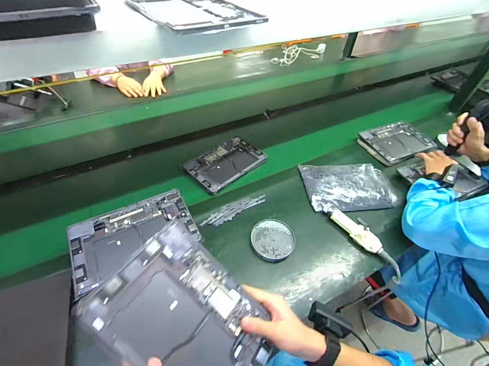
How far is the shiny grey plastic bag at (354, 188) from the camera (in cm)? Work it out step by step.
Endpoints: (305, 189), (392, 187)
Physical span ≈ 27.7 cm
Apparent span = √((392 − 305)² + (189 − 187)²) = 87 px
Focal length ≈ 240 px
Depth = focal length × physical span / apparent span = 240 × 27.7 / 87 = 76.4 cm
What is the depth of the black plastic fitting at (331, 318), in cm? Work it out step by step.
Endpoints: (311, 305), (351, 333)
Physical span ≈ 8.6 cm
Apparent span = √((351 − 311)² + (333 − 305)²) = 49 px
Depth = focal length × physical span / apparent span = 240 × 8.6 / 49 = 42.1 cm
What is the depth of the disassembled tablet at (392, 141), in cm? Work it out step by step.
Endpoints: (357, 139), (436, 147)
Physical span ≈ 30.5 cm
Apparent span = √((436 − 357)² + (147 − 139)²) = 79 px
Depth = focal length × physical span / apparent span = 240 × 30.5 / 79 = 92.7 cm
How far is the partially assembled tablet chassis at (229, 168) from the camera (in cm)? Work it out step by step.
Endpoints: (182, 167), (267, 156)
Physical span ≈ 28.9 cm
Apparent span = √((267 − 182)² + (167 − 156)²) = 86 px
Depth = focal length × physical span / apparent span = 240 × 28.9 / 86 = 80.7 cm
